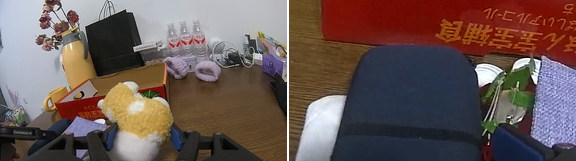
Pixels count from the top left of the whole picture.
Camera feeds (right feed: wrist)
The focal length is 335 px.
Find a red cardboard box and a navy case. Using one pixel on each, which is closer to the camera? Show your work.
Red cardboard box: pixel (479, 13), depth ≈ 23.4 cm
Navy case: pixel (412, 125), depth ≈ 15.0 cm
Depths: 15.0 < 23.4
Answer: navy case
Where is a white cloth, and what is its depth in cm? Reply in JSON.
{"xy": [318, 130], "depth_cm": 18.2}
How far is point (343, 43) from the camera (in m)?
0.258
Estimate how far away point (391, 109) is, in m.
0.159
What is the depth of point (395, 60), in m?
0.186
